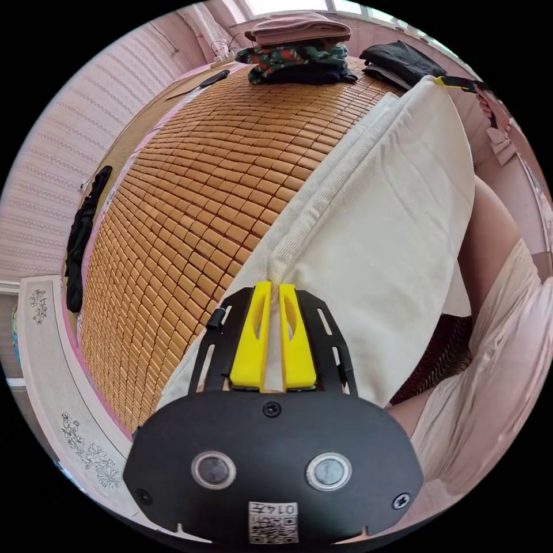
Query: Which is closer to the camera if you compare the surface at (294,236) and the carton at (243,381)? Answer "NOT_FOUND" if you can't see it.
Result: NOT_FOUND
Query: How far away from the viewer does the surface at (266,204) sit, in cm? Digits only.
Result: 23.4
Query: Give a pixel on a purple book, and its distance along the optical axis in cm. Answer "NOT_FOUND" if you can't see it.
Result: NOT_FOUND
